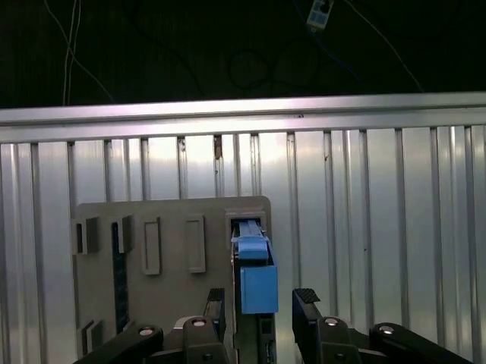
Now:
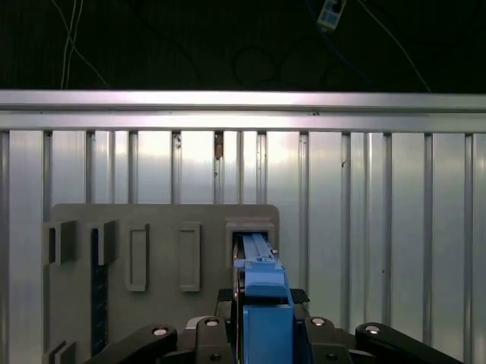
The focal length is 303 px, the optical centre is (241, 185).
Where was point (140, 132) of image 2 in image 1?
[149, 139]
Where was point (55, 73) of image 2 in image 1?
[57, 84]
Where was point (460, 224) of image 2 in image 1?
[429, 206]
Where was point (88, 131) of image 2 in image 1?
[105, 140]
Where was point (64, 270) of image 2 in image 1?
[89, 259]
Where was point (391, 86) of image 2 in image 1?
[381, 82]
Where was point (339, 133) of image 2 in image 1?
[321, 132]
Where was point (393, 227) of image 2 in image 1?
[371, 211]
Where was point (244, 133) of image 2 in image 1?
[239, 135]
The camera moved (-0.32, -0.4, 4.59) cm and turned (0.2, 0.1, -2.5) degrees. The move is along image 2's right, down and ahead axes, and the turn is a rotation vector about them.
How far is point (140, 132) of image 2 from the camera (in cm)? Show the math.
In image 1: (149, 139)
Lens distortion: small
Without the rotation = (149, 139) rotated by (-0.2, -0.1, 2.5) degrees = (151, 136)
Disparity in x = 151 - 140 = 11 px
Pixels from centre = 151 - 241 = -90 px
Depth = (focal length · move right - pixels from centre · move ahead) / disparity = (303 · (-0.32) - (-90) · 4.59) / 11 = (-96.96 - (-413.1)) / 11 = 316.14 / 11 = 28.7 cm
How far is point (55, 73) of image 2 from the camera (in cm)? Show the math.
In image 1: (57, 84)
Lens distortion: small
Without the rotation = (57, 84) rotated by (-0.2, -0.1, 2.5) degrees = (61, 77)
Disparity in x = 61 - 55 = 6 px, too small to triangulate
Estimated depth ≈ 110.5 cm
